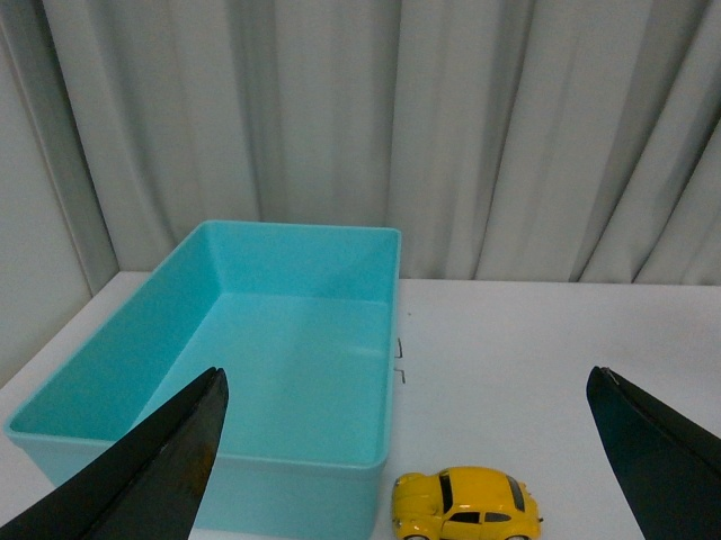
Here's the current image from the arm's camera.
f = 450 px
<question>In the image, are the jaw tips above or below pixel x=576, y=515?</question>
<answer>Above</answer>
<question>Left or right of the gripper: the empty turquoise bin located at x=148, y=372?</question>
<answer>Left</answer>
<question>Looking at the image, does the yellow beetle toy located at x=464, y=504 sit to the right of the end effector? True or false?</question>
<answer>True</answer>
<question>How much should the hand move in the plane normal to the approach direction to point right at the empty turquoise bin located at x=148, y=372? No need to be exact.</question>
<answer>Left: 21 centimeters, down: 22 centimeters</answer>
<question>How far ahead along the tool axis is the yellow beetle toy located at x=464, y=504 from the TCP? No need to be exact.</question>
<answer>Approximately 11 centimeters</answer>
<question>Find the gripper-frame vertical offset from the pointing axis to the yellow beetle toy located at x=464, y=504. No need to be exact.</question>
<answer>Down: 21 centimeters</answer>
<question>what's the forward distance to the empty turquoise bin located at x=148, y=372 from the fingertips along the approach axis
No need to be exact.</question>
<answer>Approximately 24 centimeters</answer>
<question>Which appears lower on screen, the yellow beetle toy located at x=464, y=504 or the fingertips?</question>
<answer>The yellow beetle toy located at x=464, y=504</answer>
